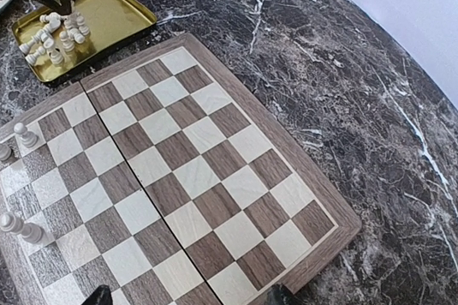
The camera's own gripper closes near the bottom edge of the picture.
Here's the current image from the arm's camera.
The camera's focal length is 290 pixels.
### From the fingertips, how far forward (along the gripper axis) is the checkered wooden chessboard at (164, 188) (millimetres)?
About 145 mm along the axis.

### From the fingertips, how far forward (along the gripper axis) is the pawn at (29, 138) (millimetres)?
About 173 mm along the axis.

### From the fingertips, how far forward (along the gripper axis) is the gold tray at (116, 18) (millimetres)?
About 364 mm along the axis.

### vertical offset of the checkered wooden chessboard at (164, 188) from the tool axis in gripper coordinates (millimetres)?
It's 46 mm down.

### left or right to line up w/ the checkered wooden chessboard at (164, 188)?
Left, that's it.

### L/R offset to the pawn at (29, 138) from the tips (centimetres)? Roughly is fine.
Probably 16 cm left.

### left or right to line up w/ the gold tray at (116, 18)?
Hmm, left.

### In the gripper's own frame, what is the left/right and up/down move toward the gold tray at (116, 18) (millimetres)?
Move the gripper 106 mm left and 94 mm up.

